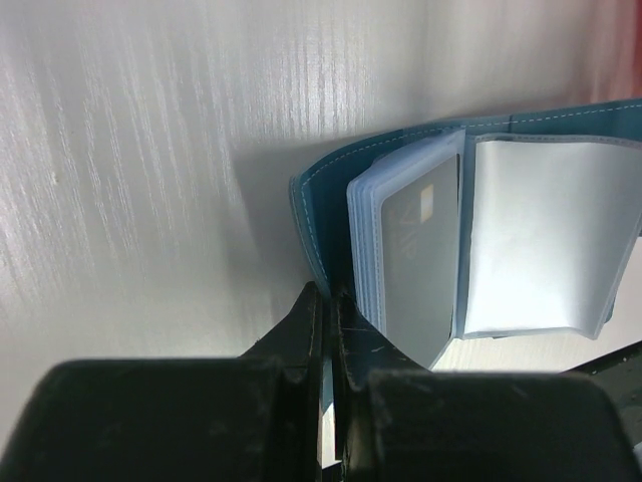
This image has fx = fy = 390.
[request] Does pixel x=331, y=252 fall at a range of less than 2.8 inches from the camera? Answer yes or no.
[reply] No.
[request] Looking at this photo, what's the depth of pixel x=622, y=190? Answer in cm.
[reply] 14.0 centimetres.
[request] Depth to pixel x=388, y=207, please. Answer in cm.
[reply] 11.2 centimetres.
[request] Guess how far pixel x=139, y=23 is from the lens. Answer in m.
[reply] 0.100 metres.
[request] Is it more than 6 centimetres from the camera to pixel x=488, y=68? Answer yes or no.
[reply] Yes.
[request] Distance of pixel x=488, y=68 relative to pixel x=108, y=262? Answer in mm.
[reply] 148 millimetres.
